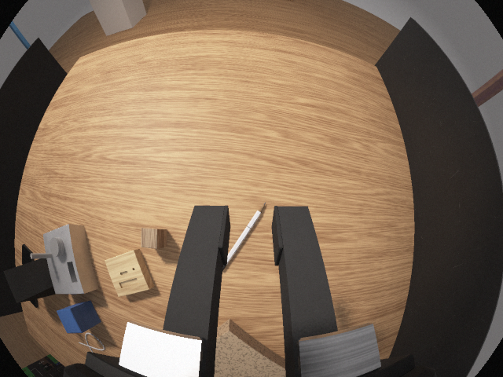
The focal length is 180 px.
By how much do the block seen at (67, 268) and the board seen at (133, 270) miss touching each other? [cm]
5.3 cm
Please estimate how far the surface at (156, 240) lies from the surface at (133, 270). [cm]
6.9 cm
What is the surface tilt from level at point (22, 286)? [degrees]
71°
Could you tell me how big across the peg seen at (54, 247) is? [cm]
3.2 cm
